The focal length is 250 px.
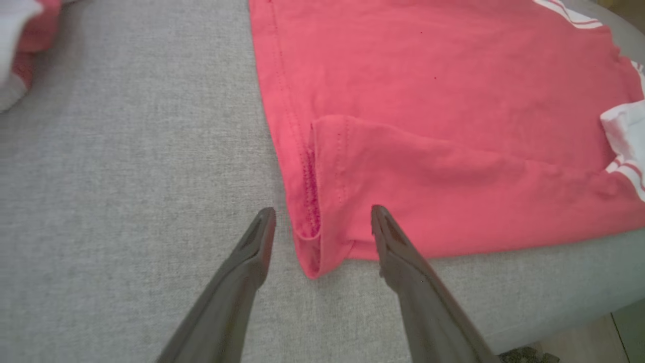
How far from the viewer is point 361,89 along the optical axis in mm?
166

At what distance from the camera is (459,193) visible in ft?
0.526

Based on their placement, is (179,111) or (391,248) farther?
(179,111)

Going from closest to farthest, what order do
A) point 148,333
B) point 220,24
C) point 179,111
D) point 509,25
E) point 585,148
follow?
point 148,333 → point 179,111 → point 220,24 → point 585,148 → point 509,25

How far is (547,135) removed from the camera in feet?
0.661

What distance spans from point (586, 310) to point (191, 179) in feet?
1.035

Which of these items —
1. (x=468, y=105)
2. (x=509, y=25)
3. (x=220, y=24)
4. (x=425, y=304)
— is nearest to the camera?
(x=425, y=304)

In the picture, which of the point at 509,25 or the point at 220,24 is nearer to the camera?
the point at 220,24

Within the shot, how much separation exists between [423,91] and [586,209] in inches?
6.75

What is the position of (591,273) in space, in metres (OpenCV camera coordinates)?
(0.227, 0.068, 0.194)

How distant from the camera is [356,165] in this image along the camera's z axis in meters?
0.129

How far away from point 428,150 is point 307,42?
11.0 cm

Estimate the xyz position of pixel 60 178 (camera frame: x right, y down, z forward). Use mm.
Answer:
(-126, -7, 113)

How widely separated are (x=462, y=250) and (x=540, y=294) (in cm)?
8.7

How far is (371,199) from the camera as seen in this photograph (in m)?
0.140

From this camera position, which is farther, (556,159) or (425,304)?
(556,159)

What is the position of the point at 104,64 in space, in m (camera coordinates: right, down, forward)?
(-0.122, -0.072, 0.132)

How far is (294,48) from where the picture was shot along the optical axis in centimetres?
16.4

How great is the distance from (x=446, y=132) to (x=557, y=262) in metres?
0.136

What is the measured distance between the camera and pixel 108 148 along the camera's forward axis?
12.1cm

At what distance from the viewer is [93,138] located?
0.395 feet

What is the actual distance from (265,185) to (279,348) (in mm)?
86

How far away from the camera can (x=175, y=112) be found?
13.3 centimetres
